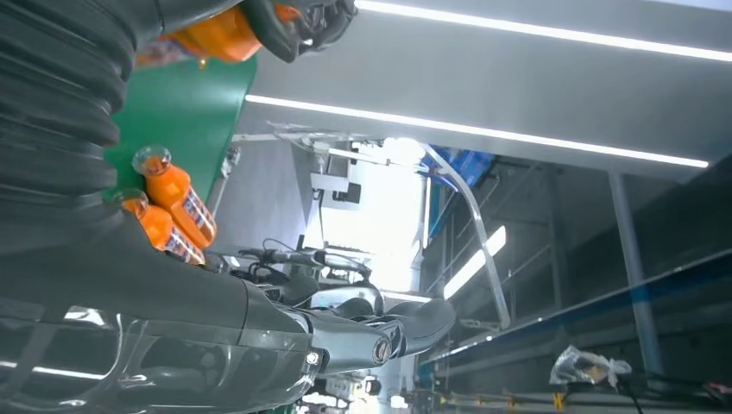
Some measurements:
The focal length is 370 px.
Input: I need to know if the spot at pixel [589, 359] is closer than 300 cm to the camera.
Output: yes
